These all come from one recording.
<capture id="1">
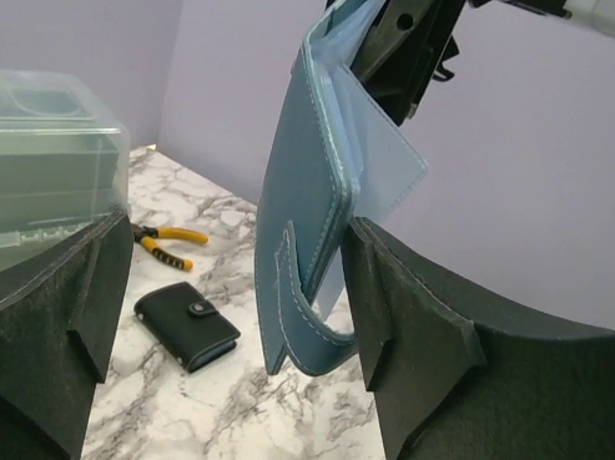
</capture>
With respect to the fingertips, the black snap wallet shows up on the left side of the frame.
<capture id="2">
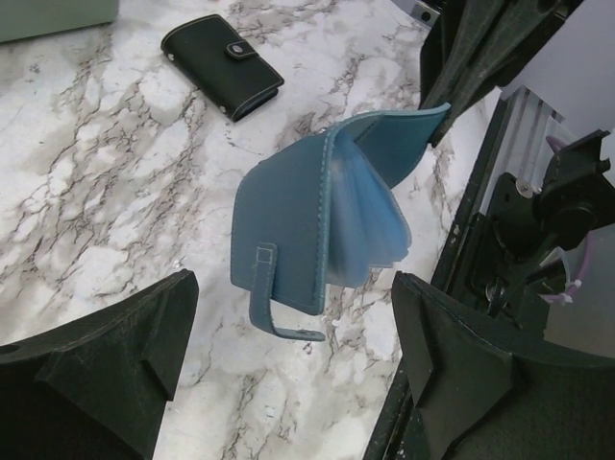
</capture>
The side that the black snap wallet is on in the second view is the left.
